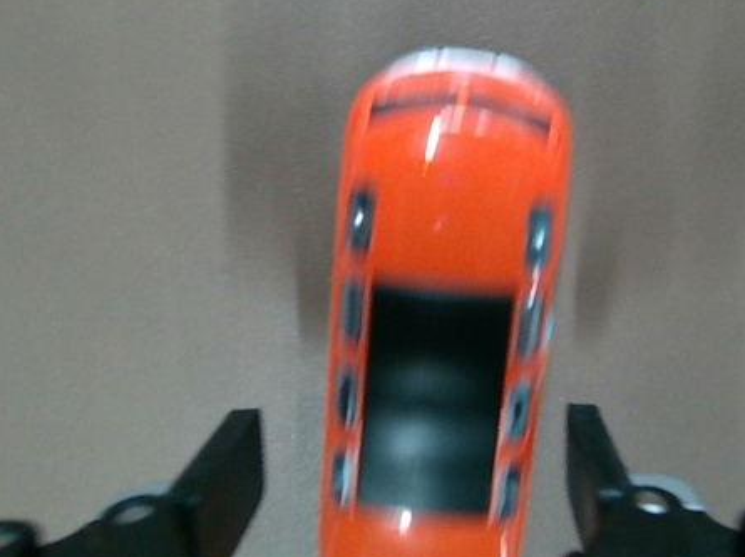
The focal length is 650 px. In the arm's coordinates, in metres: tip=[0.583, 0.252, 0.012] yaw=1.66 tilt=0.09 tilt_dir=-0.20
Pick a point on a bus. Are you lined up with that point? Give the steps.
Bus: pixel (444, 347)
Going straight down, the gripper lands at: (416, 431)
Error right in the picture ≈ 0.009 m
Error up in the picture ≈ 0.031 m
Picture right, in the arm's axes = (cos(yaw), sin(yaw)) = (cos(1.66), sin(1.66)) = (-0.089, 0.996)
Picture up, in the arm's axes = (-sin(yaw), cos(yaw)) = (-0.996, -0.089)
Move = error right × picture right + error up × picture up = 0.009 × (-0.089, 0.996) + 0.031 × (-0.996, -0.089) = (-0.032, 0.006) m
New position = tip + move = (0.583, 0.252) + (-0.032, 0.006) = (0.551, 0.258) m
Distance to move = √((-0.032)² + 0.006²) = 0.033 m
Lined up (within 0.02 m)? 0.033 ≥ 0.02, so no
